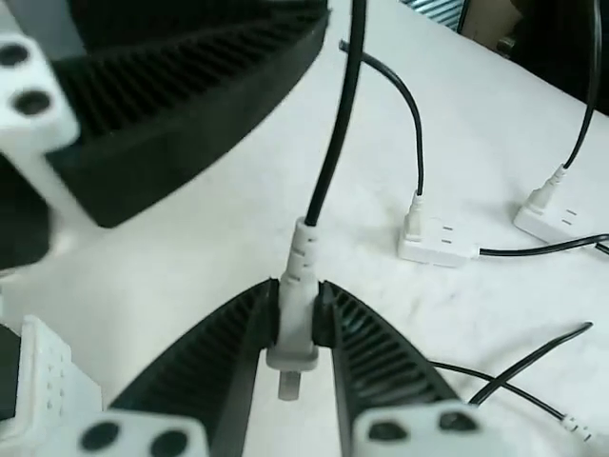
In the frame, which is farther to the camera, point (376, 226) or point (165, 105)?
point (376, 226)

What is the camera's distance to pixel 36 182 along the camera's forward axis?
0.076m

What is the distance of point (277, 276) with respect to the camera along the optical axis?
0.316 meters

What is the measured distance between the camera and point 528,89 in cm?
45.9

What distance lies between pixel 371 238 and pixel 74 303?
22.0 centimetres

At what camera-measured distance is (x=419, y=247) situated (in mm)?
314

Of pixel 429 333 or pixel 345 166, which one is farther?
pixel 345 166

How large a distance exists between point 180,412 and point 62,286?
10.72 inches

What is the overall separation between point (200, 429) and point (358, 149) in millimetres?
352

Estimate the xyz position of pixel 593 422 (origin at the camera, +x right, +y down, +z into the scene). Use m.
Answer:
(0.175, 0.119, 0.256)

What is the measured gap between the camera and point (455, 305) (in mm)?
304

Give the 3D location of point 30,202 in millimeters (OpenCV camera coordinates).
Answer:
(-50, -4, 80)

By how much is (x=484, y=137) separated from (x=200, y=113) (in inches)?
15.20

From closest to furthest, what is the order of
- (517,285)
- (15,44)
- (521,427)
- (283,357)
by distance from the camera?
(15,44) < (283,357) < (521,427) < (517,285)

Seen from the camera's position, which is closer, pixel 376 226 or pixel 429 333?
pixel 429 333

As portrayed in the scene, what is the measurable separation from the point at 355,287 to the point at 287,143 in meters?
0.163

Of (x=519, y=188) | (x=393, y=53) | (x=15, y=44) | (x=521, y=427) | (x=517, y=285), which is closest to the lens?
(x=15, y=44)

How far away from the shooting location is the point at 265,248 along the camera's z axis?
0.332m

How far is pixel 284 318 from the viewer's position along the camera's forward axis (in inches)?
5.04

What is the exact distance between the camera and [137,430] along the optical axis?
0.072 metres

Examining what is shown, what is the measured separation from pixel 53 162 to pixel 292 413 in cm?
22.5

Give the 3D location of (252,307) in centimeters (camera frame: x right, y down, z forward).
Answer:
(-1.3, 2.3, 11.8)

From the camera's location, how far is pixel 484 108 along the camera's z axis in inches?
17.28
